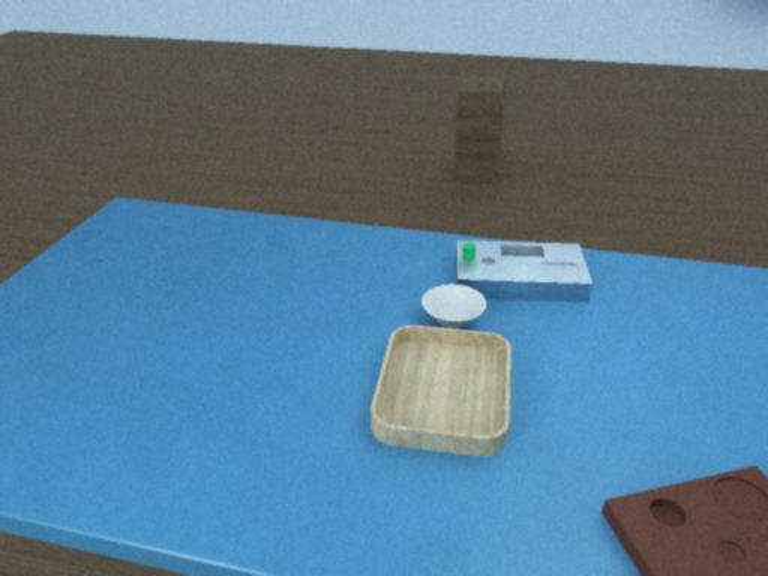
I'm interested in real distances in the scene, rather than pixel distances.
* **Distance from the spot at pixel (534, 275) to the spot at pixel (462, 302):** 10.7 centimetres
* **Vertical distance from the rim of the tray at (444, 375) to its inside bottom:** 2.1 centimetres
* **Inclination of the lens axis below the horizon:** 34 deg
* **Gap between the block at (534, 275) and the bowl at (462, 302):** 1.3 centimetres
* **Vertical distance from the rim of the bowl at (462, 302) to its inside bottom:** 2.2 centimetres
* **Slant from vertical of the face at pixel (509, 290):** 0 deg
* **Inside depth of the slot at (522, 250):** 1.3 centimetres
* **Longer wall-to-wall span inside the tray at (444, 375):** 16.5 centimetres
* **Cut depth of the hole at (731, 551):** 0.4 centimetres
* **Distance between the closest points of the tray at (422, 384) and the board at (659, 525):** 11.1 centimetres
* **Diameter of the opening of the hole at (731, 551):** 2.2 centimetres
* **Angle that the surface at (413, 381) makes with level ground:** 0 deg
